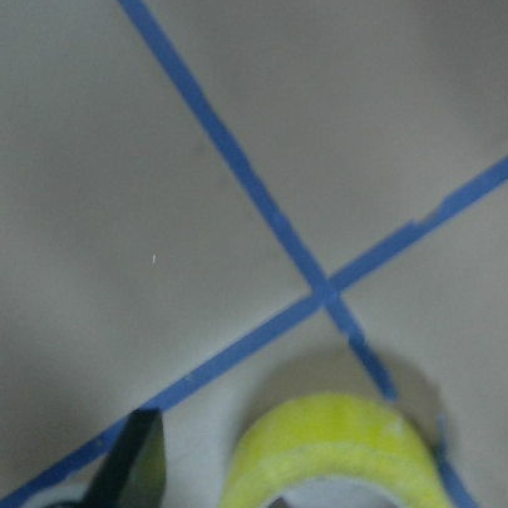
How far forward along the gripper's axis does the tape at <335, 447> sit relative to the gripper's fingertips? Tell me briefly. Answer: 8.4 cm or so.
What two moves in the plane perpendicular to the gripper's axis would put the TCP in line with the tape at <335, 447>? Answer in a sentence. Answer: You'd move 0.5 cm right and 5.3 cm down.
